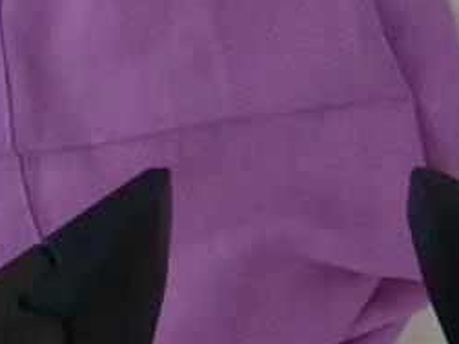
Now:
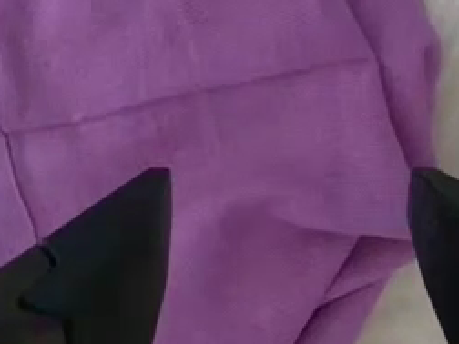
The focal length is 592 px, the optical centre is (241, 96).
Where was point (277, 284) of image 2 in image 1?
[298, 320]
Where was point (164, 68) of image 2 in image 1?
[192, 95]
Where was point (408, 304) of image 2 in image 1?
[426, 341]
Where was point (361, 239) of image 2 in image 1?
[385, 279]
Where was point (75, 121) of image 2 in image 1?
[94, 143]
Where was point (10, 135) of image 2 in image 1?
[23, 155]
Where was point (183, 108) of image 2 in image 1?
[208, 136]
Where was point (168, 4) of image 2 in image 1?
[200, 30]
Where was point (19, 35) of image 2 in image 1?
[38, 51]
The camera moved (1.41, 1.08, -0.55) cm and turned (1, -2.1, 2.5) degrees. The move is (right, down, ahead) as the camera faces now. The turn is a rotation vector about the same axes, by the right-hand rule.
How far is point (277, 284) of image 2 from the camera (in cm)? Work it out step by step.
In image 1: (298, 320)
Lens distortion: small
Corrected for the turn = (298, 320) rotated by (-1, 2.1, -2.5) degrees = (331, 330)
Shift in x = 331 − 277 = 54 px
Pixels from centre = 331 − 241 = 90 px
Depth = (focal length × move right − pixels from centre × move ahead) / shift = (592 × 1.41 − 90 × (-0.55)) / 54 = (834.72 − (-49.5)) / 54 = 884.22 / 54 = 16.4 cm
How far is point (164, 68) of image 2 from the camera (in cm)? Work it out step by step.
In image 1: (192, 95)
Lens distortion: small
Corrected for the turn = (192, 95) rotated by (-1, 2.1, -2.5) degrees = (214, 107)
Shift in x = 214 − 164 = 50 px
Pixels from centre = 214 − 241 = -27 px
Depth = (focal length × move right − pixels from centre × move ahead) / shift = (592 × 1.41 − (-27) × (-0.55)) / 50 = (834.72 − 14.85) / 50 = 819.87 / 50 = 16.4 cm
